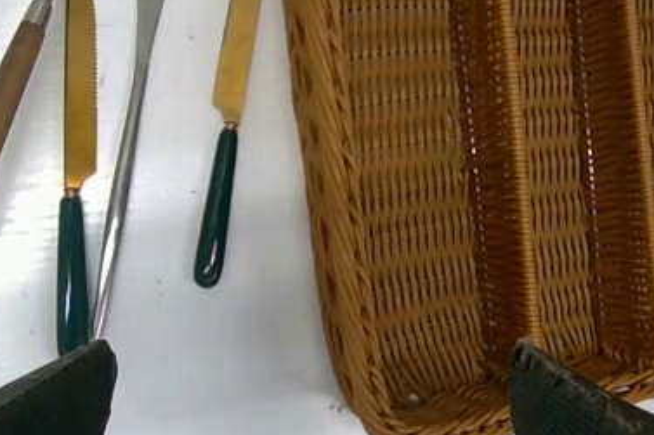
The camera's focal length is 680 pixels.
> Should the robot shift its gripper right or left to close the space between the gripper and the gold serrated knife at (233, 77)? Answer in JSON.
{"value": "left"}
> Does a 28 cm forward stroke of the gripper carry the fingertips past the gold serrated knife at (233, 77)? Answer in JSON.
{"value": true}
